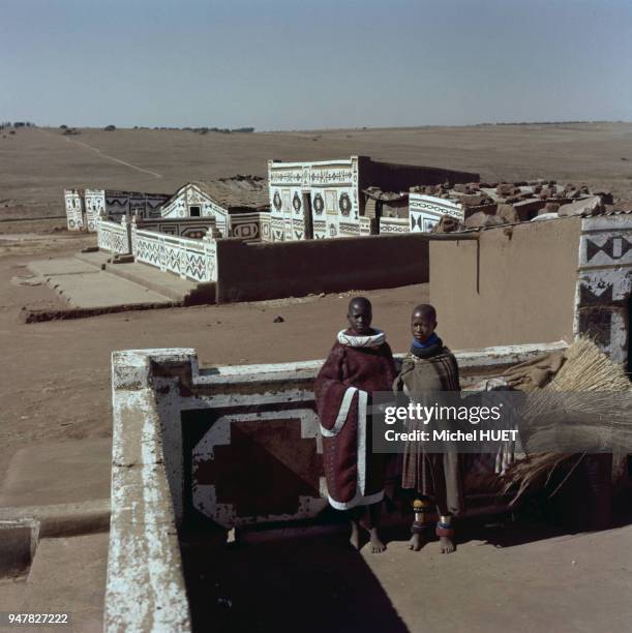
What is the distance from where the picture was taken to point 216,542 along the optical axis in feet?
15.7

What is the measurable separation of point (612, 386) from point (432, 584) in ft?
5.32

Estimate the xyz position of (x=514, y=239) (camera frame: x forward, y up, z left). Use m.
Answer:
(6.16, 0.60, -1.55)

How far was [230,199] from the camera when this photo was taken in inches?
1145

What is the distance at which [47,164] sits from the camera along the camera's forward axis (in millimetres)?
65500

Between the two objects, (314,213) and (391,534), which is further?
(314,213)

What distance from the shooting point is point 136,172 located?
205ft

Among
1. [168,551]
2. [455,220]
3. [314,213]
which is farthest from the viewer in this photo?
[314,213]

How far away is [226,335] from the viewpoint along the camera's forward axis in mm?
12727

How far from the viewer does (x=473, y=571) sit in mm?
4512

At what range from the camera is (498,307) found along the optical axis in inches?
255

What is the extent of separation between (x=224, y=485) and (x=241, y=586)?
0.64 meters

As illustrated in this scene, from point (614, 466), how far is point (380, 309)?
30.8ft

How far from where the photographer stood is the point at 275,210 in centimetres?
2783

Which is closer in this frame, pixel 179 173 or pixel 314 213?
pixel 314 213

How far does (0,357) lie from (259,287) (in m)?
5.91

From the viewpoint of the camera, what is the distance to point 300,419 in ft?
15.9

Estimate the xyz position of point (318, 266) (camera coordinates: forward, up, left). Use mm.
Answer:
(16656, 1058, -44)

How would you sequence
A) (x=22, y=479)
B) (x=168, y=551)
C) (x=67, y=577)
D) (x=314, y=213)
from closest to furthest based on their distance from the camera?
(x=168, y=551) < (x=67, y=577) < (x=22, y=479) < (x=314, y=213)

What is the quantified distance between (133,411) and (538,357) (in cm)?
263

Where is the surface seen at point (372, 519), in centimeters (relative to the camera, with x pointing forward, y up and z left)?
(471, -121, -34)

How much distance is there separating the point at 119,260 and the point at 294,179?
671 centimetres

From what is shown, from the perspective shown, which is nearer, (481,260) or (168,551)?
(168,551)
